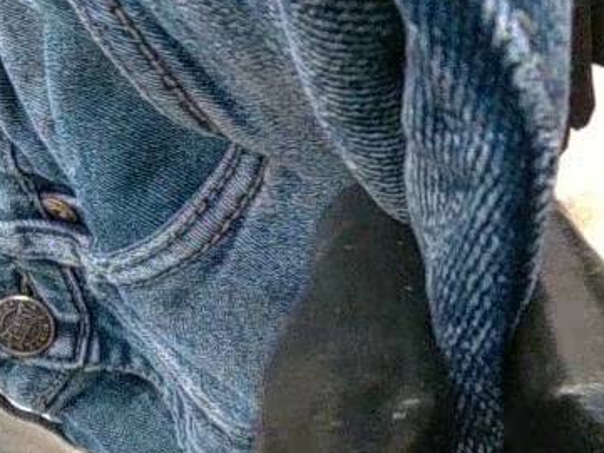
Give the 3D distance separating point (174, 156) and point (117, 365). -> Somewhere around 9.1 centimeters.
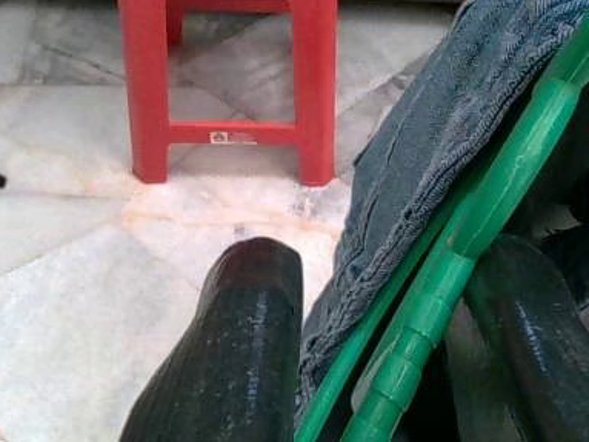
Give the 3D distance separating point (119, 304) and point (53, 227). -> Somewhere around 16.4 centimeters.
